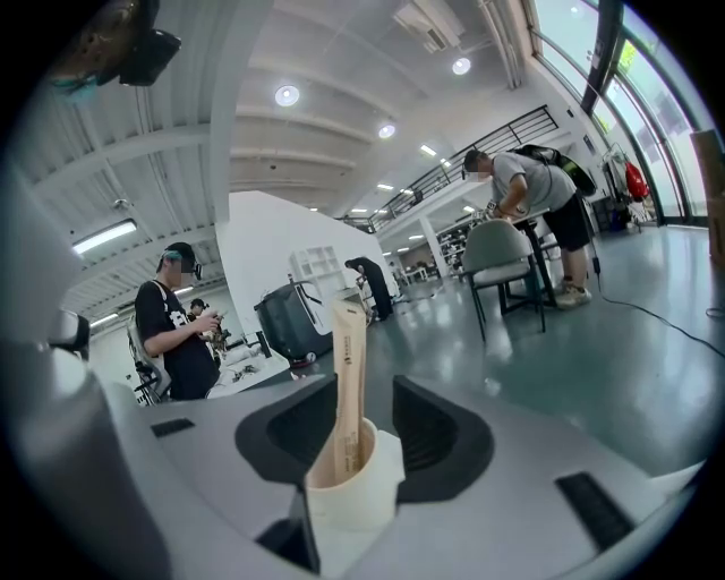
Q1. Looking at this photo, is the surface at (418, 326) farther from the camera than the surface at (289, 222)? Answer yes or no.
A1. No.

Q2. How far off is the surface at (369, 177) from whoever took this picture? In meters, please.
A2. ~6.82m.

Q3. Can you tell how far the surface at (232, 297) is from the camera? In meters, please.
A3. ~2.05m.

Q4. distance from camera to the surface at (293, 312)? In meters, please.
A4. ~2.10m.

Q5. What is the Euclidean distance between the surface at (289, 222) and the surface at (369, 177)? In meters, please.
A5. ~5.26m.

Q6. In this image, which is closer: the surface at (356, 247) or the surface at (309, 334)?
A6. The surface at (309, 334).

